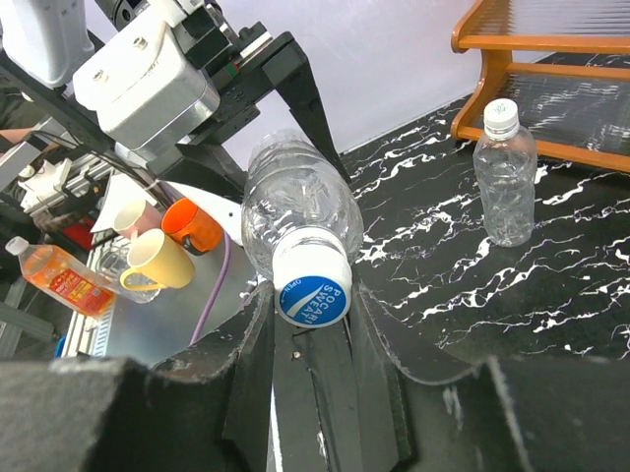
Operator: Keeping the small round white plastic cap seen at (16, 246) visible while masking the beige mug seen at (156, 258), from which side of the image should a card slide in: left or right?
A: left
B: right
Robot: B
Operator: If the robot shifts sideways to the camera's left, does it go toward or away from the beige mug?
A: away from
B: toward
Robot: B
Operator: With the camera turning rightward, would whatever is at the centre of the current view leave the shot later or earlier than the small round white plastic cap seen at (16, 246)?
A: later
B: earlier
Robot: A
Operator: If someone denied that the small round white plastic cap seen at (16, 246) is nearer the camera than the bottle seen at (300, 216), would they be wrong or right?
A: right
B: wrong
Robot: A
